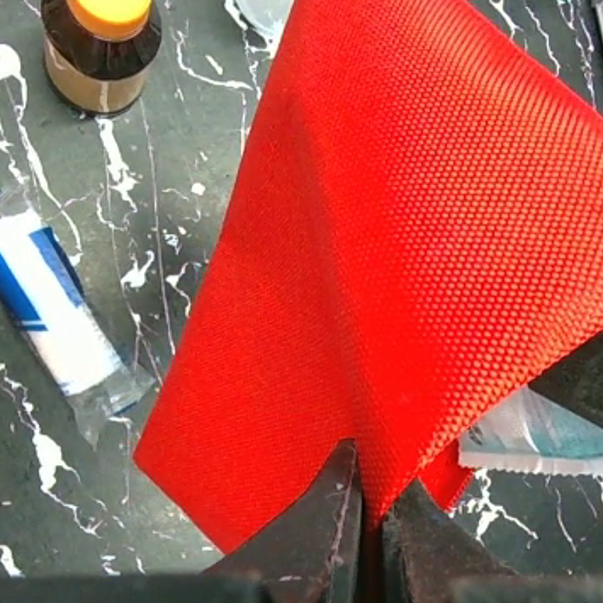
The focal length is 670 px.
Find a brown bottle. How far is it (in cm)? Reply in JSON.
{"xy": [99, 11], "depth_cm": 23.1}
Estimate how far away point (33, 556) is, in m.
0.33
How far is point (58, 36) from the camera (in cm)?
25.2
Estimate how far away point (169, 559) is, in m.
0.35
